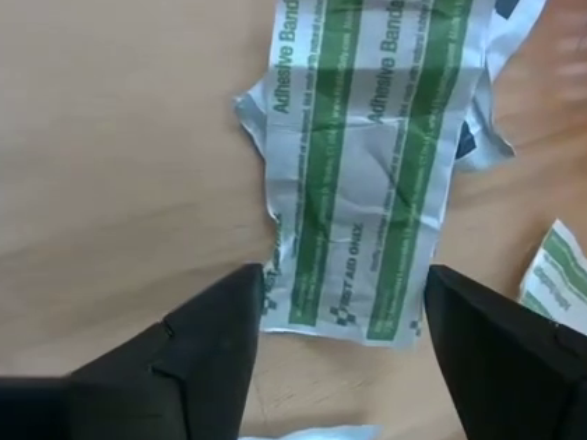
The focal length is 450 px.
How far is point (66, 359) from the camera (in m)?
0.086
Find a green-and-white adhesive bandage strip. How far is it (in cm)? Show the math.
Position in the image: (379, 151)
Endpoints: (267, 134), (454, 154)
Size in the image = √((454 - 267)² + (154 - 134)²) = 188 px
Physical size ≈ 3.6 cm
Depth = focal length × physical size / size in the image = 450 × 3.6 / 188 = 8.6 cm
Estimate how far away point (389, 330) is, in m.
0.099
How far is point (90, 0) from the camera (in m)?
0.070
